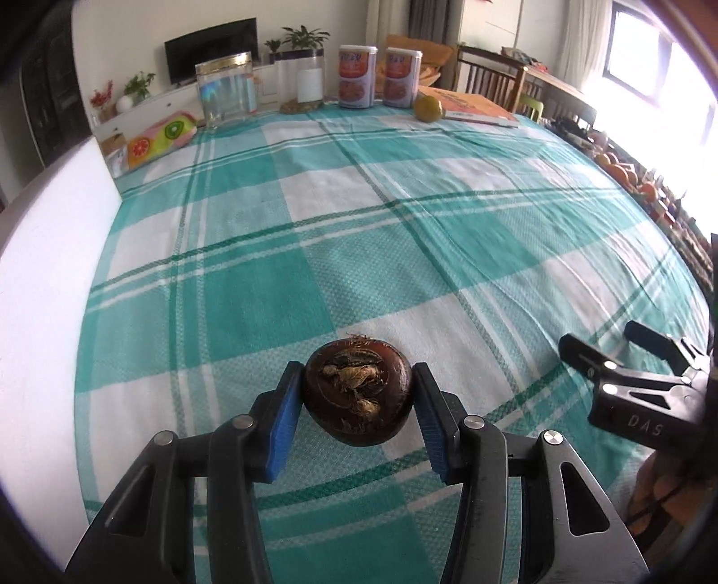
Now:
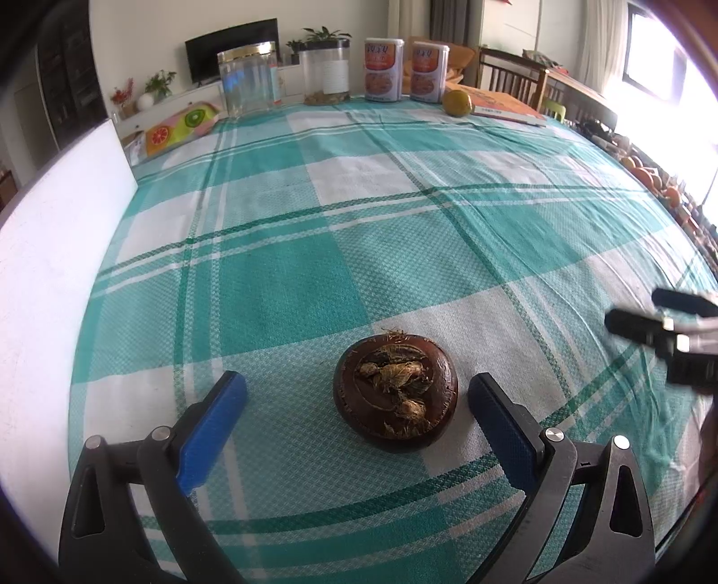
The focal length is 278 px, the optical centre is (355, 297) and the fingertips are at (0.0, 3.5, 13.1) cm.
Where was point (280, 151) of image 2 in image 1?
[255, 165]
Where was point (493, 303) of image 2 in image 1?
[445, 309]
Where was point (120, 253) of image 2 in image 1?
[111, 269]
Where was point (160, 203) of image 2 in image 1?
[145, 218]
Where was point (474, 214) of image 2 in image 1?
[434, 224]
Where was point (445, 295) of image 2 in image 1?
[401, 303]
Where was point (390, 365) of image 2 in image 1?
[348, 368]
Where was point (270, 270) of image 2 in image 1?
[248, 285]
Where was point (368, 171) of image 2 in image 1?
[336, 185]
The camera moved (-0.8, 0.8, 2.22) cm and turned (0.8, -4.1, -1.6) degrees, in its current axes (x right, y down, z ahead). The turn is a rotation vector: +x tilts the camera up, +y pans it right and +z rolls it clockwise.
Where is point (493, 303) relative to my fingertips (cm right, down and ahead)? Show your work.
In image 1: (445, 309)
Lens distortion: too large to triangulate
Depth ≈ 13.7 cm
Right of the camera ≈ 7.4 cm
Down from the camera ≈ 0.3 cm
Offset = (right, down, depth) - fingertips = (7.4, 0.3, 13.7) - (0.0, 3.5, 13.1) = (7.4, -3.2, 0.6) cm
Would the fingertips close on that exact spot? no
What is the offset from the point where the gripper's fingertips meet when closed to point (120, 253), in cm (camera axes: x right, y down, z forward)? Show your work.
In image 1: (111, 269)
Lens distortion: too large to triangulate
Depth ≈ 16.9 cm
Right of the camera ≈ -19.8 cm
Down from the camera ≈ -3.8 cm
Offset = (right, down, depth) - fingertips = (-19.8, -3.8, 16.9) - (0.0, 3.5, 13.1) = (-19.8, -7.3, 3.8) cm
Would the fingertips close on that exact spot? no
